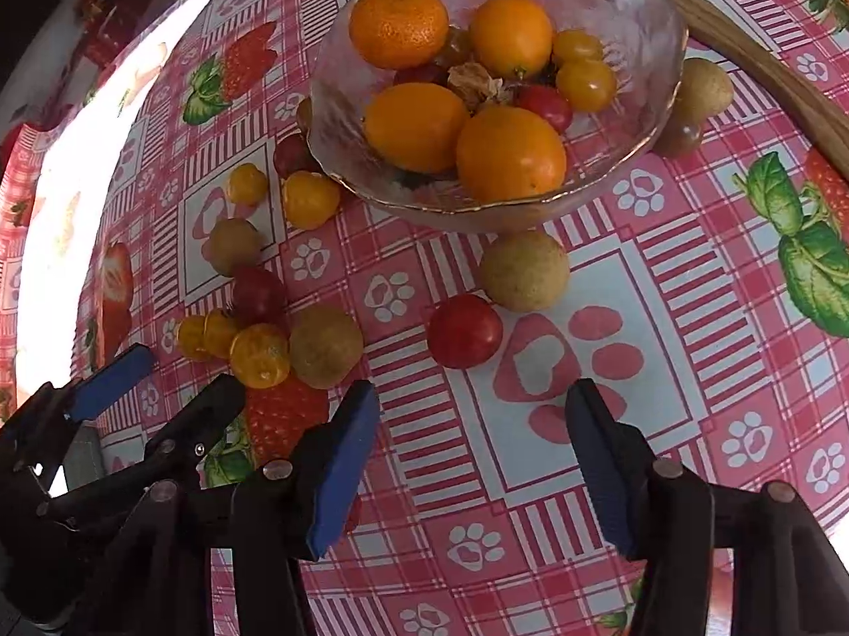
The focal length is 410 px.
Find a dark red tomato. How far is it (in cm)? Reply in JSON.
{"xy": [464, 331], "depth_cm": 12.0}
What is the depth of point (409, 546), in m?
0.123
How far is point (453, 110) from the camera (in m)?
0.125
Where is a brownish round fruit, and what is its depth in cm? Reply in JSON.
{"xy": [326, 337], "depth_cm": 12.7}
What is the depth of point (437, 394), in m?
0.134
